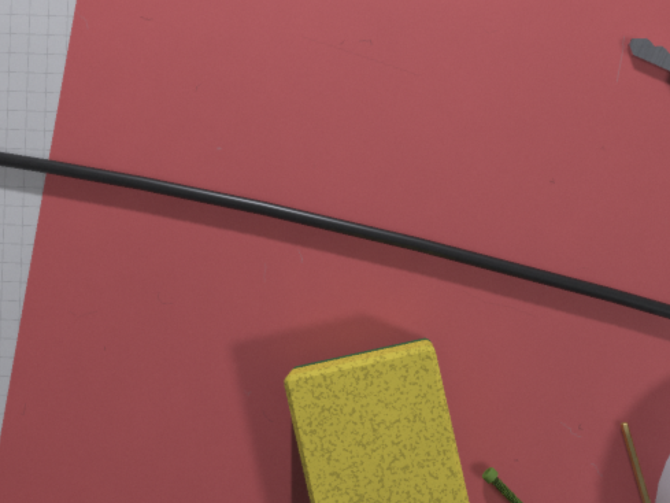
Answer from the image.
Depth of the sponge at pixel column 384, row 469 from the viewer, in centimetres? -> 29.8 centimetres
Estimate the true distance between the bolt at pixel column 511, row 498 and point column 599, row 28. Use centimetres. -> 19.9 centimetres
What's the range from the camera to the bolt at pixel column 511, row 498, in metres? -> 0.316 metres
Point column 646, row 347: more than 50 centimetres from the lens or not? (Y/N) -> N
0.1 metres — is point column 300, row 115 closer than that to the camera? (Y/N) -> N
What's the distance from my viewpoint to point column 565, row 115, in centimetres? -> 31.8 centimetres
